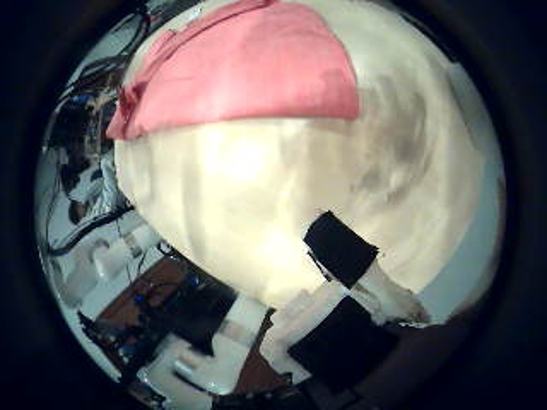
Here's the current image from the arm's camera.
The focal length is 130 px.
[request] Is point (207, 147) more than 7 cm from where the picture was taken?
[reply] Yes.
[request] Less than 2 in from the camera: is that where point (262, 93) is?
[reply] No.
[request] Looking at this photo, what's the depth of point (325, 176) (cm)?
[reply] 13.4 cm.
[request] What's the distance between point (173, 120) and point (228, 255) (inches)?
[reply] 11.0 in.
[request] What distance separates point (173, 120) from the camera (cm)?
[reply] 17.1 cm.
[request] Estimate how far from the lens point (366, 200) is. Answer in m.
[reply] 0.125 m.
